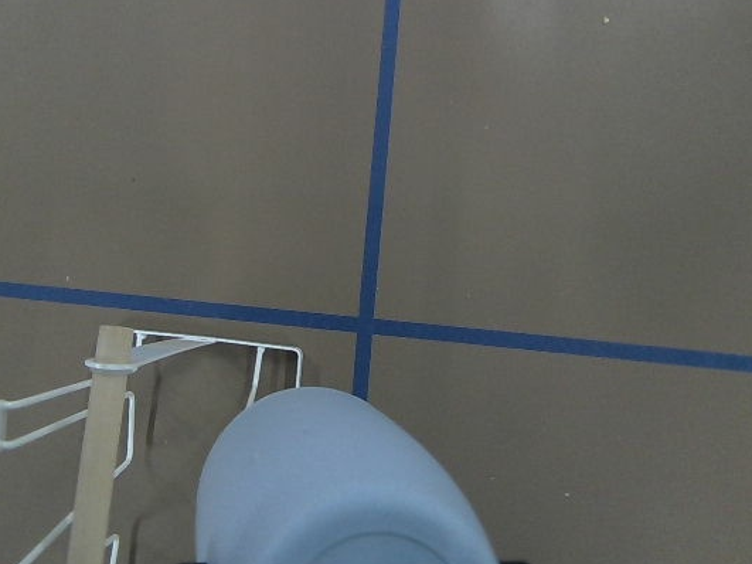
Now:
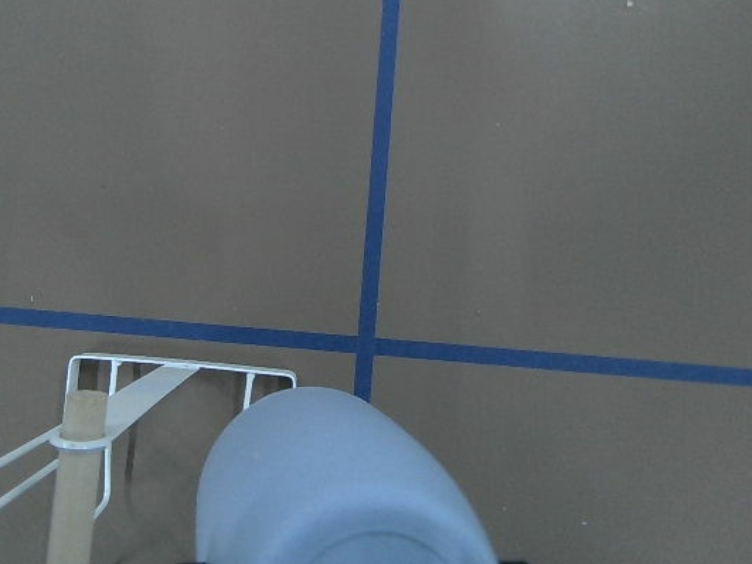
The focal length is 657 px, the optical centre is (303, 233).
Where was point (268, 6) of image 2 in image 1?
[282, 22]
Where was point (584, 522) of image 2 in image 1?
[566, 492]
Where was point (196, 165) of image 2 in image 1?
[215, 161]
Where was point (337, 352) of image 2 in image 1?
[339, 330]
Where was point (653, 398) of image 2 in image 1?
[631, 378]
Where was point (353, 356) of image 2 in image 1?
[353, 334]
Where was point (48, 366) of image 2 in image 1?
[82, 339]
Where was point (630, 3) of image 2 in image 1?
[607, 19]
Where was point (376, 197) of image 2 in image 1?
[376, 191]
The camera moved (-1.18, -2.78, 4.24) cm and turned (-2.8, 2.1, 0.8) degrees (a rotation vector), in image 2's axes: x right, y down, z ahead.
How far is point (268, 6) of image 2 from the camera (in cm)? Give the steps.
Same point in image 1: (282, 22)
Lens distortion: small
With the camera's turn undone = (282, 22) rotated by (2.8, -2.1, -0.8) degrees = (254, -14)
Shift in y = -14 - 6 = -20 px
Pixels from centre = -14 - 233 = -247 px
Depth = (focal length * move down - pixels from centre * move ahead) / shift = (657 * (-2.78) - (-247) * 4.24) / (-20) = (-1826.46 - (-1047.28)) / (-20) = -779.18 / (-20) = 39.0 cm
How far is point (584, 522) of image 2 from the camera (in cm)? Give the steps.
Same point in image 1: (566, 492)
Lens distortion: small
With the camera's turn undone = (566, 492) rotated by (2.8, -2.1, -0.8) degrees = (537, 449)
Shift in y = 449 - 522 = -73 px
Pixels from centre = 449 - 233 = 216 px
Depth = (focal length * move down - pixels from centre * move ahead) / shift = (657 * (-2.78) - 216 * 4.24) / (-73) = (-1826.46 - 915.84) / (-73) = -2742.3 / (-73) = 37.6 cm
